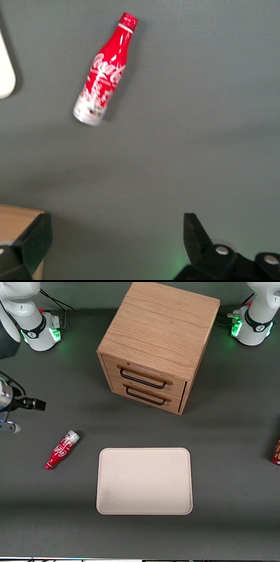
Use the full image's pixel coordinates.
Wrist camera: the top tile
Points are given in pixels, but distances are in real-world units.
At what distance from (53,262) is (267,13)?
69.8cm

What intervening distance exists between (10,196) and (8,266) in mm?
462

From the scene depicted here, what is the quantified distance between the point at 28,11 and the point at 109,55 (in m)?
0.158

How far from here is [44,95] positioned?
16.00 inches

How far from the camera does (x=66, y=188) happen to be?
478mm

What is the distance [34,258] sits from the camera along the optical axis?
11.4cm

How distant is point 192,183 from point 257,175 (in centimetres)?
14.8

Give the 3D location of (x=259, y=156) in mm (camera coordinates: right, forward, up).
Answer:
(257, 495, -36)

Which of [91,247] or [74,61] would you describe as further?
[91,247]

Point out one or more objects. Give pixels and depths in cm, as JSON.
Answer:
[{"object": "coke bottle", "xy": [104, 71], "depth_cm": 35.2}]

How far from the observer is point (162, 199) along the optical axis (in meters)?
0.510

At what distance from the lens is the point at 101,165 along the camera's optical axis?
46.6 centimetres

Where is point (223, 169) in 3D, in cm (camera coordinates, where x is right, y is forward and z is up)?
(18.1, 49.8, -6.4)

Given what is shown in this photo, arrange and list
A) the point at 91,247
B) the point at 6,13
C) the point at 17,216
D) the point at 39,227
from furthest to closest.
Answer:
the point at 91,247
the point at 17,216
the point at 6,13
the point at 39,227

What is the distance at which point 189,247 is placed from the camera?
127mm

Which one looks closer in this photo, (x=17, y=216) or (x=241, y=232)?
(x=17, y=216)

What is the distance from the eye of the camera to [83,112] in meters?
0.375

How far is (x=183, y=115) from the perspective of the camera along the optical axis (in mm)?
446
